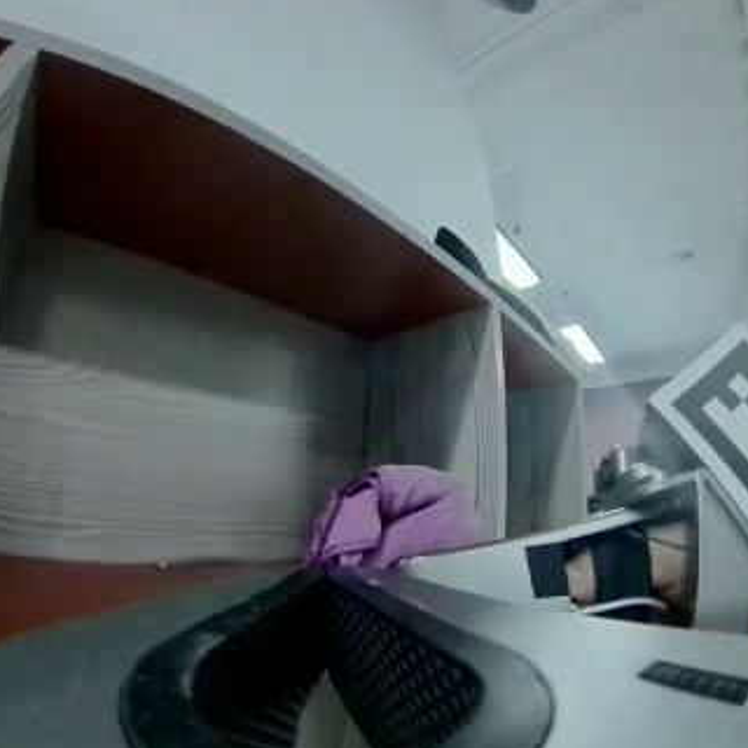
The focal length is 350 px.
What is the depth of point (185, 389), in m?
0.23
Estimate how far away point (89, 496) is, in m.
0.19
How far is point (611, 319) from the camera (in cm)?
291.4
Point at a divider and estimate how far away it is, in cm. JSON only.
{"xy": [435, 410], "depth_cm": 27.8}
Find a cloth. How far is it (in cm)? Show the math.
Position in the image: (396, 515)
Opposite edges: (312, 535), (466, 495)
Apparent size = sqrt((466 - 312)^2 + (535 - 495)^2) = 159 px
Physical size ≈ 7.8 cm
Distance = focal length * physical size / apparent size = 350 * 7.8 / 159 = 17.2 cm
